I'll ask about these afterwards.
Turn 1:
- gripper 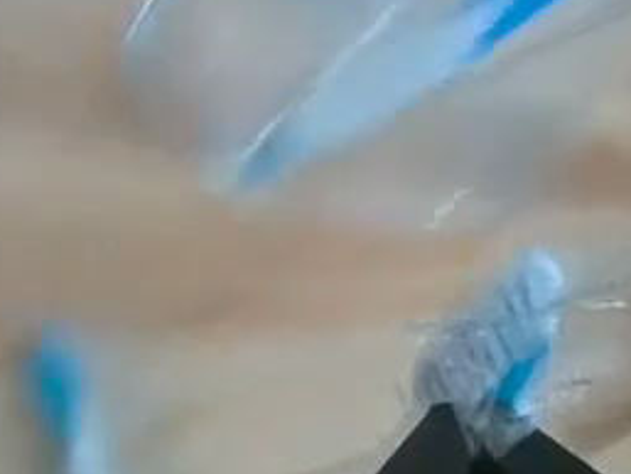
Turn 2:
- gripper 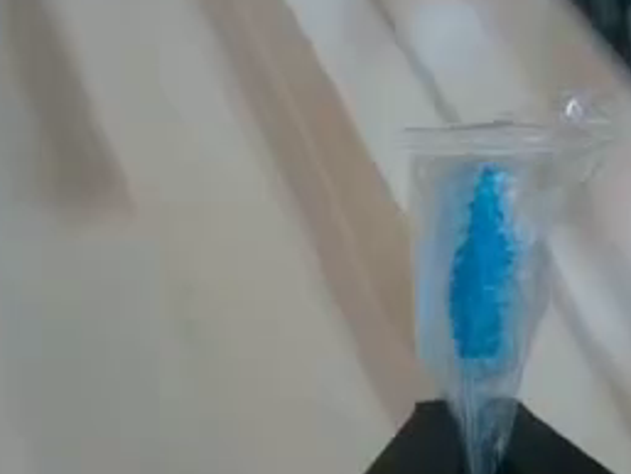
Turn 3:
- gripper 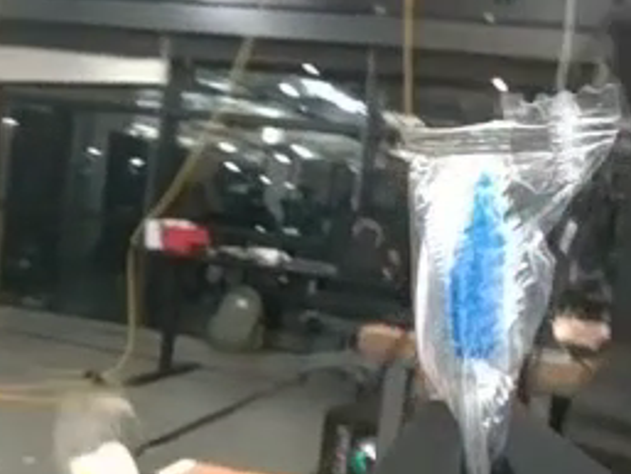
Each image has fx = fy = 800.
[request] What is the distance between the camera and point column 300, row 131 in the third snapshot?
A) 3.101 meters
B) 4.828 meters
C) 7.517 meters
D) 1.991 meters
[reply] B
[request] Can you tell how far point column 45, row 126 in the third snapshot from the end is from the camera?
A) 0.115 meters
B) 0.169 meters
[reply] B
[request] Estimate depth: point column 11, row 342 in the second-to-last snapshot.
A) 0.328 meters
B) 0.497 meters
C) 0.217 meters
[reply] C
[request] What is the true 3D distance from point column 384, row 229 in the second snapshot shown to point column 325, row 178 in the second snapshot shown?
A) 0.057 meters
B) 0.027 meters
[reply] B
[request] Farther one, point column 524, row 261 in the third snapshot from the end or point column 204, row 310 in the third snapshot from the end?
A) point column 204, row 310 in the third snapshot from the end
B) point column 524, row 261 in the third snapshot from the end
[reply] B
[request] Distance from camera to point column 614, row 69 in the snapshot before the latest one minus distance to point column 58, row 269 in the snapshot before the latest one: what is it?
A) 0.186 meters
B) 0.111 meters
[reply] B
